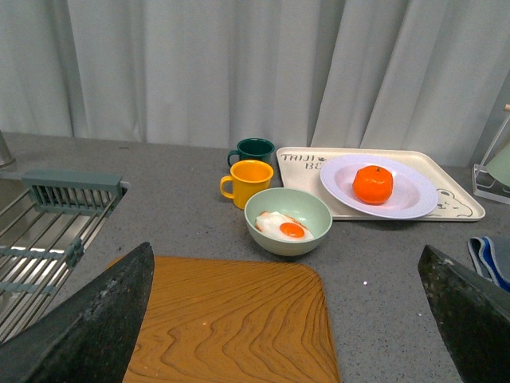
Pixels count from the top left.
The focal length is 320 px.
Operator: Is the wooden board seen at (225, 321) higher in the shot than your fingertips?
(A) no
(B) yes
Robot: (A) no
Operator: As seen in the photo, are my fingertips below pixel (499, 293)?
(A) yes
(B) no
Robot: (B) no
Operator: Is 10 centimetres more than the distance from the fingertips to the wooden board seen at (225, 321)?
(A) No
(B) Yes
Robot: (A) No
